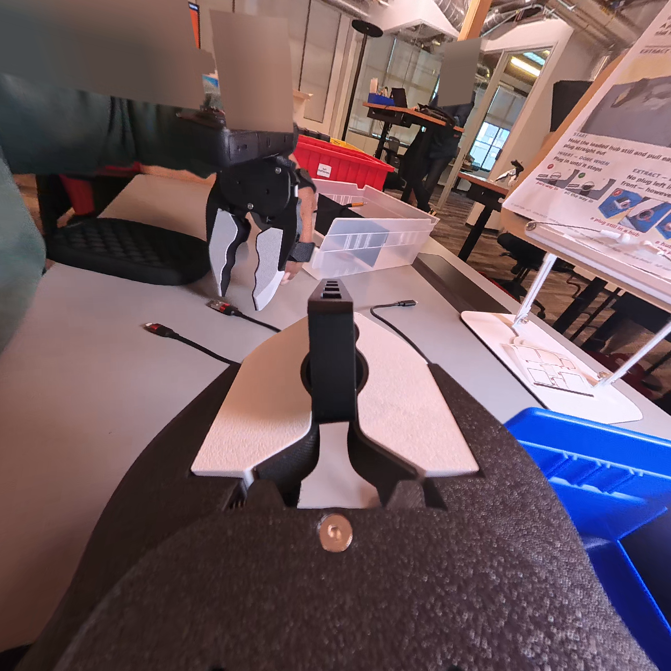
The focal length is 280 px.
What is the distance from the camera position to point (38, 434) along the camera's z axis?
0.184m

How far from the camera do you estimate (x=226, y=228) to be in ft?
0.949

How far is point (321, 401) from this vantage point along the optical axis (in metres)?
0.067

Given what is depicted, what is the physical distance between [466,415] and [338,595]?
52 millimetres

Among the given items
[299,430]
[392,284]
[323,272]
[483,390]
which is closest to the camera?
[299,430]

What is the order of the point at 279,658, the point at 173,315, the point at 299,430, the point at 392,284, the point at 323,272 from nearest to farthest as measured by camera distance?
the point at 279,658, the point at 299,430, the point at 173,315, the point at 323,272, the point at 392,284

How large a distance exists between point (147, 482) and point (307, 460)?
3.5 cm

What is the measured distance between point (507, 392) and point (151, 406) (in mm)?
373

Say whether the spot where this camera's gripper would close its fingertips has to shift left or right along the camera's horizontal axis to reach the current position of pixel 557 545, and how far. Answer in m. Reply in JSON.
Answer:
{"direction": "right", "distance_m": 0.041}

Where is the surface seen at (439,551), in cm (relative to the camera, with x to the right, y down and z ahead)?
(1.7, 3.6, 4.7)

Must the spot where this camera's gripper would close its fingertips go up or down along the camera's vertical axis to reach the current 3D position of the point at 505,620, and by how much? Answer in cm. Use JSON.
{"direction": "down", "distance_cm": 4.9}

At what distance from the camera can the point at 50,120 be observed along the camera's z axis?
0.285 m

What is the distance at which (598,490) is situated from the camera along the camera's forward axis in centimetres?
19.2

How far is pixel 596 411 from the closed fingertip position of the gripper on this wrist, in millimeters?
395

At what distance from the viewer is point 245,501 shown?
6.3 cm

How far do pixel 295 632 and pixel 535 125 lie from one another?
5.861m

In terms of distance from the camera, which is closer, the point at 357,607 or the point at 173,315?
the point at 357,607

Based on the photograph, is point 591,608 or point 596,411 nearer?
point 591,608

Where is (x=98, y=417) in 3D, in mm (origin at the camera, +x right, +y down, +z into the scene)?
(-170, 58, 202)

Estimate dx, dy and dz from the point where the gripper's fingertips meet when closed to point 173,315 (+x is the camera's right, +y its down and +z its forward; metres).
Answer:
(-0.175, -0.013, 0.160)

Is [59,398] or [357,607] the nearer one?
[357,607]

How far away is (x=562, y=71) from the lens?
12.269 ft

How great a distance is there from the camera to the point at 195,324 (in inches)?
11.85

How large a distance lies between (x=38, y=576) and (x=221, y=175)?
0.305 metres

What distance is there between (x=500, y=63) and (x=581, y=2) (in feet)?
5.376

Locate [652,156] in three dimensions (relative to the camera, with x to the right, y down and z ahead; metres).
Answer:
(0.334, -0.189, 0.297)

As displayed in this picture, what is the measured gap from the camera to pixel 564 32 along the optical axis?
11.652ft
